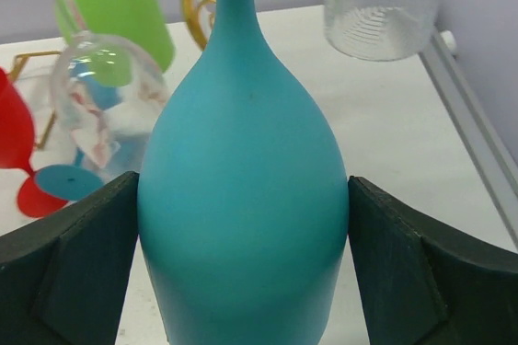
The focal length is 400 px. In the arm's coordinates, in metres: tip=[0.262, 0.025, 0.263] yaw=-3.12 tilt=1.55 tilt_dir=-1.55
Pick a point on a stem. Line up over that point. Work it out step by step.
Stem: at (235, 10)
Spot straight below the gripper: (242, 180)
Offset right in the image ~ 0.006 m
Offset up in the image ~ 0.005 m
Image right, in the arm's axes = (cos(yaw), sin(yaw)) = (cos(-3.12), sin(-3.12)) = (-1.000, -0.022)
Image up, in the arm's axes = (-sin(yaw), cos(yaw)) = (0.022, -1.000)
Move = offset right * image right + offset up * image up = 0.006 * (-1.000, -0.022) + 0.005 * (0.022, -1.000) = (-0.006, -0.005) m
New position = tip + move = (0.262, 0.025) + (-0.006, -0.005) = (0.256, 0.020) m
Length of the move = sqrt((-0.006)**2 + (-0.005)**2) = 0.008 m
Lined up already (within 0.02 m)? 0.008 < 0.02, so yes
